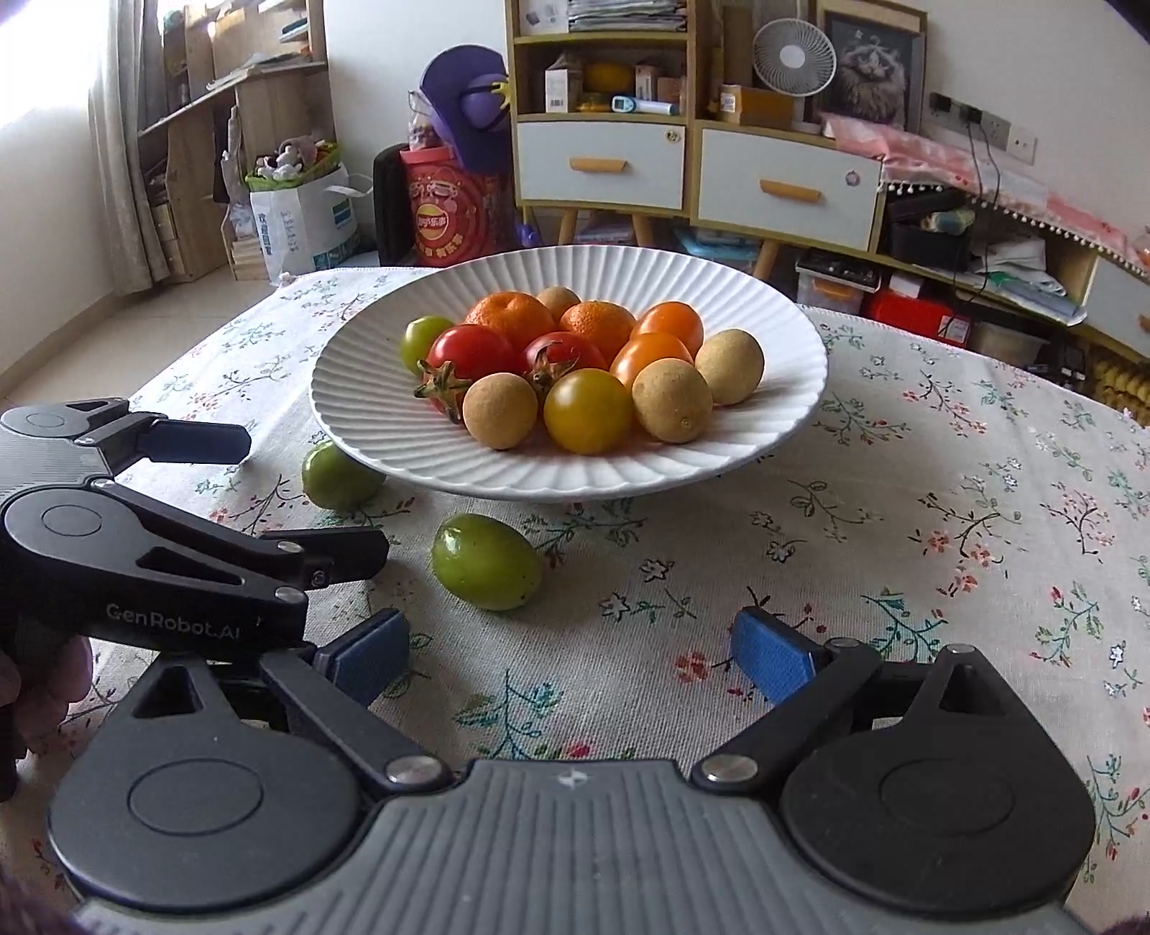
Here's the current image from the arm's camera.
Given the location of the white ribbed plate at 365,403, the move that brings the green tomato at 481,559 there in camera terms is 5.2 centimeters left, 5.2 centimeters up and 4.0 centimeters forward.
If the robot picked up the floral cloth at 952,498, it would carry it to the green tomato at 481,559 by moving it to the left in the frame.
